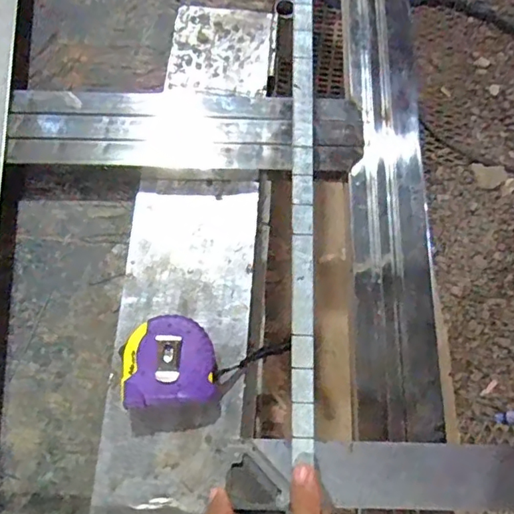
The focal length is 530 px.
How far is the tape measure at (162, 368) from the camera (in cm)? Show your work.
Opposite edges: (121, 362), (216, 362)
True size ~ 7.6 cm
Size in the image = 216 - 121 = 95 px
Distance = focal length * true size / size in the image = 530 * 7.6 / 95 = 42.4 cm
